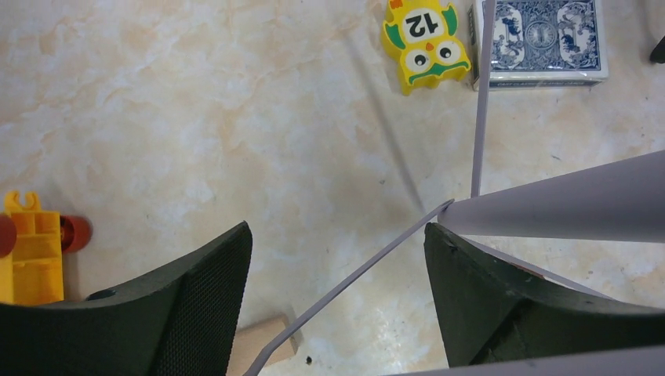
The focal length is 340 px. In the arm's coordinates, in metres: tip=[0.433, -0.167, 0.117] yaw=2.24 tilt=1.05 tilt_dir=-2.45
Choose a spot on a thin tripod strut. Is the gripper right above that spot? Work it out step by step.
Thin tripod strut: pixel (353, 278)
Going straight down, the gripper lands at: (343, 238)
Gap right in the picture ≈ 0.007 m
Gap up in the picture ≈ -0.028 m
Picture right, in the arm's axes = (cos(yaw), sin(yaw)) = (cos(2.24), sin(2.24)) = (-0.620, 0.784)
Picture up, in the arm's axes = (-sin(yaw), cos(yaw)) = (-0.784, -0.620)
Move = gap right · picture right + gap up · picture up = 0.007 · (-0.620, 0.784) + (-0.028) · (-0.784, -0.620) = (0.018, 0.023) m
New position = tip + move = (0.433, -0.167) + (0.018, 0.023) = (0.451, -0.144) m
Distance to move = √(0.018² + 0.023²) = 0.029 m
Lined up (within 0.02 m)? 0.029 ≥ 0.02, so no
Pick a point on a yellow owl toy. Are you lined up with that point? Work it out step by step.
Yellow owl toy: pixel (427, 43)
Going straight down, the gripper lands at: (343, 238)
Gap right in the picture ≈ 0.062 m
Gap up in the picture ≈ 0.137 m
Picture right, in the arm's axes = (cos(yaw), sin(yaw)) = (cos(2.24), sin(2.24)) = (-0.620, 0.784)
Picture up, in the arm's axes = (-sin(yaw), cos(yaw)) = (-0.784, -0.620)
Move = gap right · picture right + gap up · picture up = 0.062 · (-0.620, 0.784) + 0.137 · (-0.784, -0.620) = (-0.146, -0.036) m
New position = tip + move = (0.433, -0.167) + (-0.146, -0.036) = (0.287, -0.203) m
Distance to move = √((-0.146)² + (-0.036)²) = 0.150 m
Lined up (within 0.02 m)? 0.150 ≥ 0.02, so no
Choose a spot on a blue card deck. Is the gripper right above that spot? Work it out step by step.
Blue card deck: pixel (541, 39)
Going straight down, the gripper lands at: (343, 238)
Gap right in the picture ≈ 0.143 m
Gap up in the picture ≈ 0.138 m
Picture right, in the arm's axes = (cos(yaw), sin(yaw)) = (cos(2.24), sin(2.24)) = (-0.620, 0.784)
Picture up, in the arm's axes = (-sin(yaw), cos(yaw)) = (-0.784, -0.620)
Move = gap right · picture right + gap up · picture up = 0.143 · (-0.620, 0.784) + 0.138 · (-0.784, -0.620) = (-0.197, 0.027) m
New position = tip + move = (0.433, -0.167) + (-0.197, 0.027) = (0.236, -0.140) m
Distance to move = √((-0.197)² + 0.027²) = 0.199 m
Lined up (within 0.02 m)? 0.199 ≥ 0.02, so no
